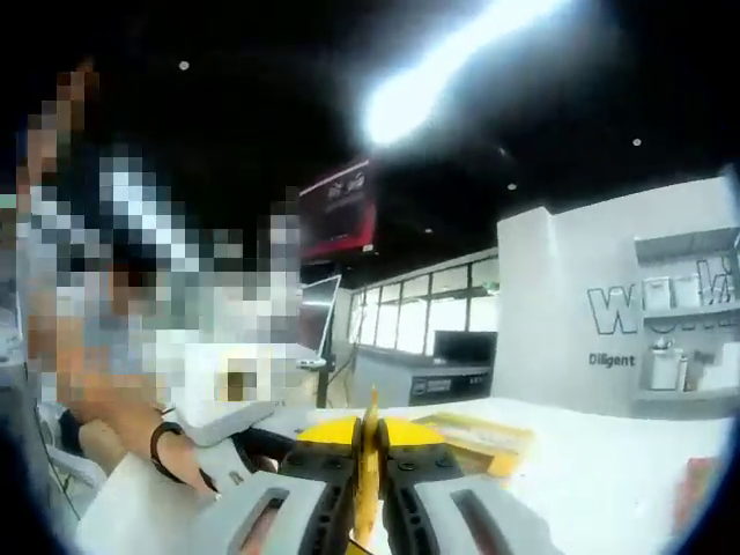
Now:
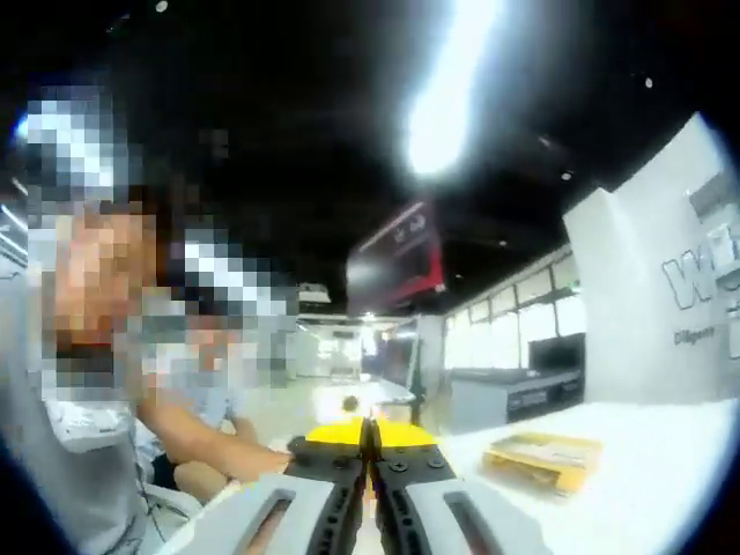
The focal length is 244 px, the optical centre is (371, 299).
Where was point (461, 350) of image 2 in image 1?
[367, 328]
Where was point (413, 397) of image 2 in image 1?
[323, 362]
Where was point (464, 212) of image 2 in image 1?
[399, 192]
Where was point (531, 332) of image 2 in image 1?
[439, 322]
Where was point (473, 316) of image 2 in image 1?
[383, 296]
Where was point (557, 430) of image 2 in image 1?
[472, 416]
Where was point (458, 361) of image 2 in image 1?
[362, 337]
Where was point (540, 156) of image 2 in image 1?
[492, 162]
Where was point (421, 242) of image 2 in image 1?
[357, 201]
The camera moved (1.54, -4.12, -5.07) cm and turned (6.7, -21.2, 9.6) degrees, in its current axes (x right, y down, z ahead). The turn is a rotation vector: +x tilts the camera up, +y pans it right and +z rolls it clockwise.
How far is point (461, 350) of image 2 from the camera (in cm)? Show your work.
In image 1: (367, 328)
Lens distortion: small
Corrected for the turn = (367, 328) rotated by (-6.7, 21.2, -9.6) degrees = (470, 353)
Parallax in x = 470 - 461 = 9 px, too small to triangulate
Depth ~ 522.7 cm
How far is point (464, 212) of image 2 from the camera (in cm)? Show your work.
In image 1: (399, 192)
Lens distortion: too large to triangulate
Depth ~ 241.5 cm
